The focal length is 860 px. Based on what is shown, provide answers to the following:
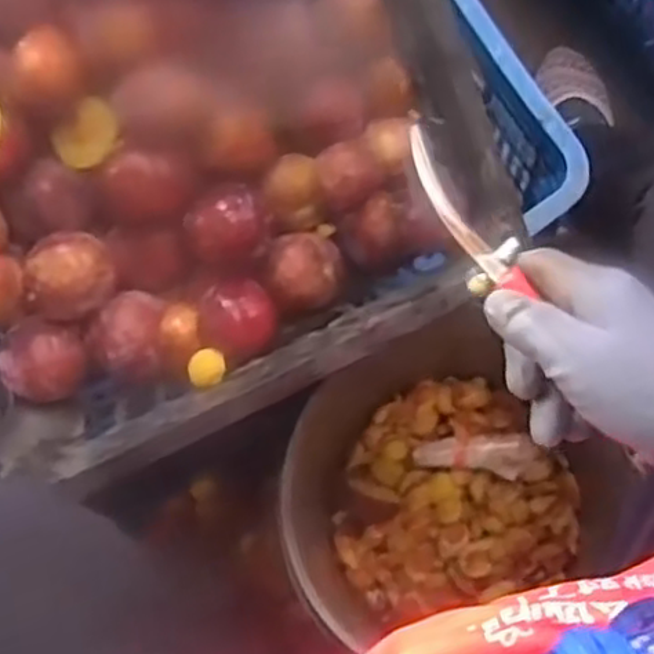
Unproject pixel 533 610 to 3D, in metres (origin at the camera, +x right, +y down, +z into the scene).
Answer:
(0.098, 0.132, 0.410)

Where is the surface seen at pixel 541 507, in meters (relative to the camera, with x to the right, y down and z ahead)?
(0.198, 0.162, 0.786)

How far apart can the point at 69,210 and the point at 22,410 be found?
0.127 m

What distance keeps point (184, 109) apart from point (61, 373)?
0.600ft

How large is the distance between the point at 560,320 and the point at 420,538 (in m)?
0.481

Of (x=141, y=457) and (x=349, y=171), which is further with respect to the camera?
(x=349, y=171)

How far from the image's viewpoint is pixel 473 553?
0.787 m

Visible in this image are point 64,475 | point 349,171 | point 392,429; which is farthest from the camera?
point 392,429

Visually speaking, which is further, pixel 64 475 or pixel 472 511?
pixel 472 511

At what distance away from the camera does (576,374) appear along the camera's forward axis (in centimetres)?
35.2

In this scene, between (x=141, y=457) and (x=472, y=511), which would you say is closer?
(x=141, y=457)

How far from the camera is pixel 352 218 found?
59.6cm

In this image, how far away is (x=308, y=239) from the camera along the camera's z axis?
0.579 m

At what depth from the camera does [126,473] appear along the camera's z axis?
52.4 centimetres

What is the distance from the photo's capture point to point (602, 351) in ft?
1.146

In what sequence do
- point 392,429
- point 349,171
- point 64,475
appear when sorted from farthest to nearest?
1. point 392,429
2. point 349,171
3. point 64,475

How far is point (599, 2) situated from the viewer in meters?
0.916

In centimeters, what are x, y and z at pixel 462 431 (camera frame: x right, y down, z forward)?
(12.5, 9.2, 78.3)

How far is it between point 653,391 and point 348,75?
12.60 inches

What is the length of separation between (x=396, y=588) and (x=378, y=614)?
27mm

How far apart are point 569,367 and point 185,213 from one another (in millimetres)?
292

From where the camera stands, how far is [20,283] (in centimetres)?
55.3

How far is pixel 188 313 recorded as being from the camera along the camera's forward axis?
1.858 ft
